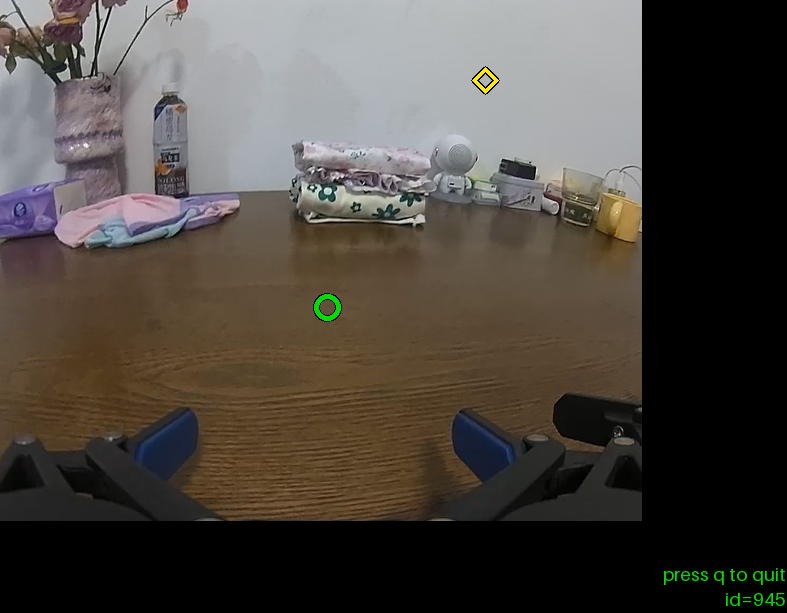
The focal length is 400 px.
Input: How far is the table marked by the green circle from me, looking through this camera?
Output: Roughly 298 mm.
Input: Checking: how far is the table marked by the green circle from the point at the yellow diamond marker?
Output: Roughly 705 mm.
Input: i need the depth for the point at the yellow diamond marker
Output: Roughly 739 mm.
